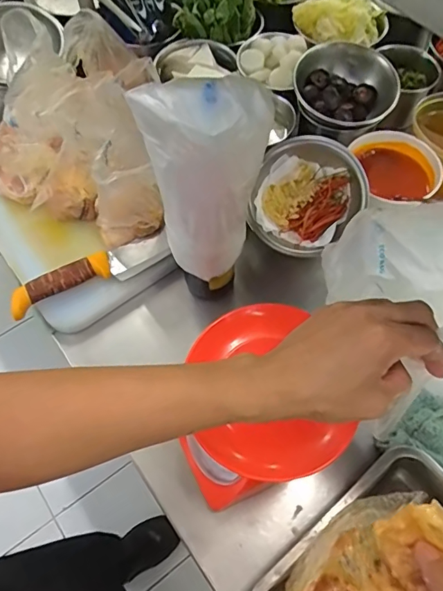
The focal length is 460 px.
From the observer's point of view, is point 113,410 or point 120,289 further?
point 120,289

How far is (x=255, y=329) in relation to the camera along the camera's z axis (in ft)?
1.493

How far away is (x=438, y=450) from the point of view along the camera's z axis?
1.745ft

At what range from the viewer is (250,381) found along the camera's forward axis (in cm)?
31.9

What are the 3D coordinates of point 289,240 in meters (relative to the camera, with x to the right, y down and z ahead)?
(0.095, -0.076, 0.642)

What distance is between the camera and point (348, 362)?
309 mm

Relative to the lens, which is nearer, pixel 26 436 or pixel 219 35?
pixel 26 436

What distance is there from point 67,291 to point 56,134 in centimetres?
23.4

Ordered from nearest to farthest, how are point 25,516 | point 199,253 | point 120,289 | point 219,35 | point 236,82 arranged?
point 236,82
point 199,253
point 120,289
point 219,35
point 25,516

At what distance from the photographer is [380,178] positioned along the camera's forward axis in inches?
31.76

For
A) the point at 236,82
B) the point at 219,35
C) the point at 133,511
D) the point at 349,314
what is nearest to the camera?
the point at 349,314

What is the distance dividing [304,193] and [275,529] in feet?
1.428

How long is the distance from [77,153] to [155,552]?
3.564 feet

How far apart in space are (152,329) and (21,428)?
373mm

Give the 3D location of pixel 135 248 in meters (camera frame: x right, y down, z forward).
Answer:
(-0.129, -0.071, 0.693)

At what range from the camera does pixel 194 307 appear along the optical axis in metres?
0.670

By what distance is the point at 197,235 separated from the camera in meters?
0.497

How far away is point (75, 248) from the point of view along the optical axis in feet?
2.317

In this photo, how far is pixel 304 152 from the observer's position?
0.634 m

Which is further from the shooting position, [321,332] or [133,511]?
[133,511]

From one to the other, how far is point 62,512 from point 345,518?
44.12 inches

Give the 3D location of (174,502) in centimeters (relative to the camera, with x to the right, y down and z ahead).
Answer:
(-5.9, 25.9, 57.9)

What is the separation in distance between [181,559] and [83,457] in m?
1.155
